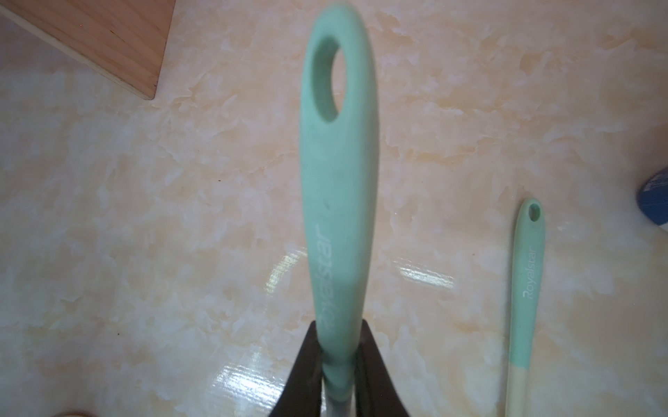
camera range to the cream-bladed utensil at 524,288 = 17 cm
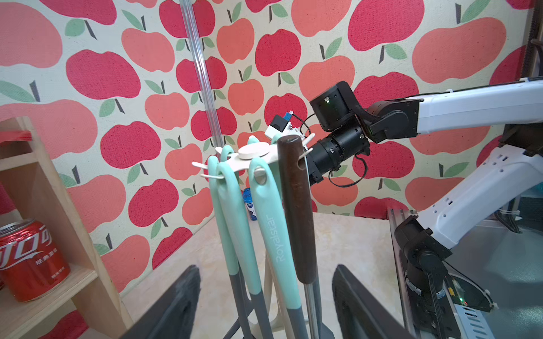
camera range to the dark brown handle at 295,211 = 13 cm
